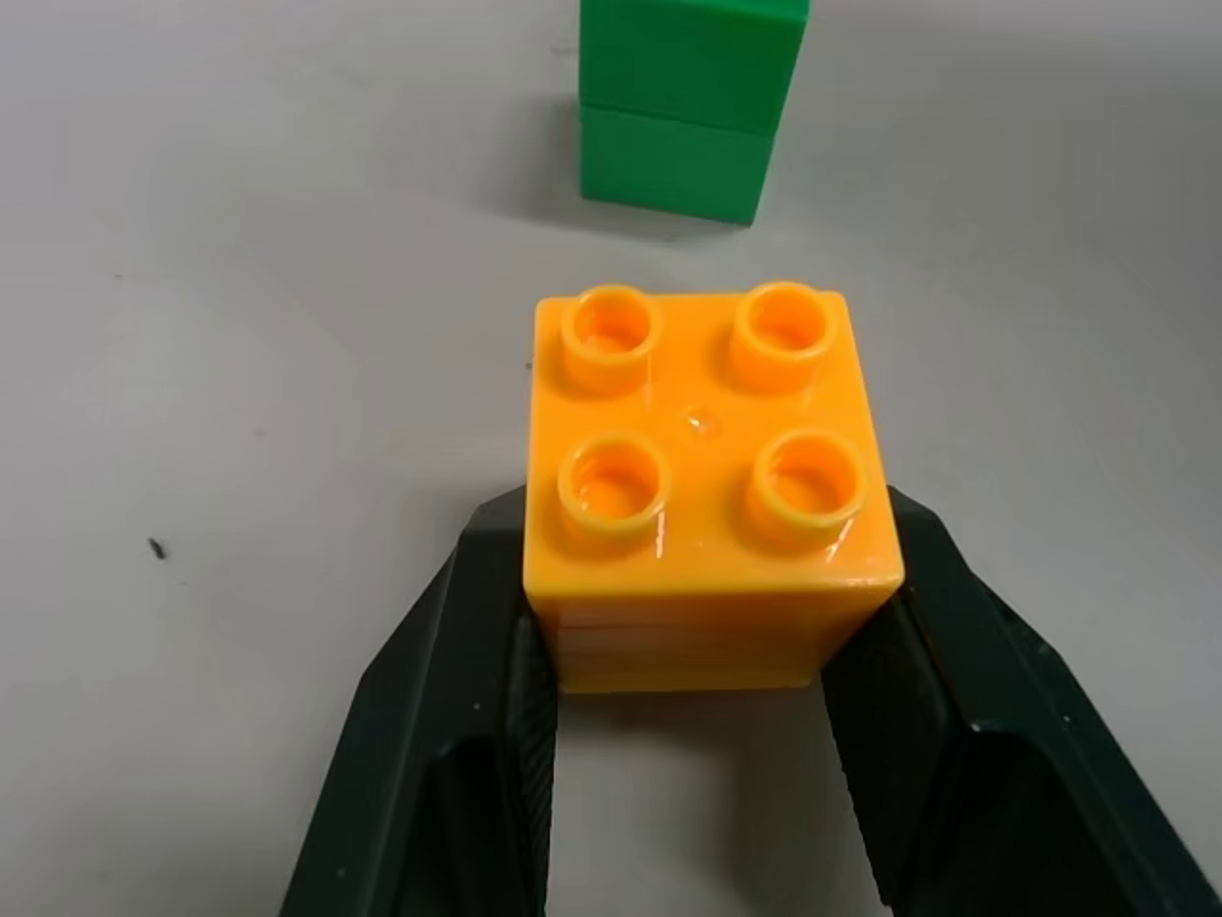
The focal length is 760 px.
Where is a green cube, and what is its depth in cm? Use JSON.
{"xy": [688, 94], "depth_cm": 11.7}
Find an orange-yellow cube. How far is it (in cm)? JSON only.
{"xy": [699, 499], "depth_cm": 7.0}
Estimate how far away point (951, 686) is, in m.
0.061
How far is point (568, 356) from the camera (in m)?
0.075
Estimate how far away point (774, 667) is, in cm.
8.6
